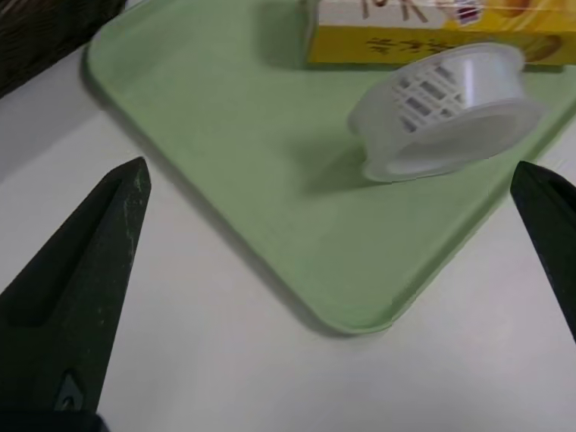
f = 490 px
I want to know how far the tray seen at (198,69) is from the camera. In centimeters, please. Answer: It's roughly 33.5 cm from the lens.
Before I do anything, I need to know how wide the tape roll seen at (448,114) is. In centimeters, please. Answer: That'd be about 8.6 cm.
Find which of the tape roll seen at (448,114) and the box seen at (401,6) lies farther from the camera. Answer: The box is farther.
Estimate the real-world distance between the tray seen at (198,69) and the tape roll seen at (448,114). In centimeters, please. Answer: Best guess: 17.6 cm.
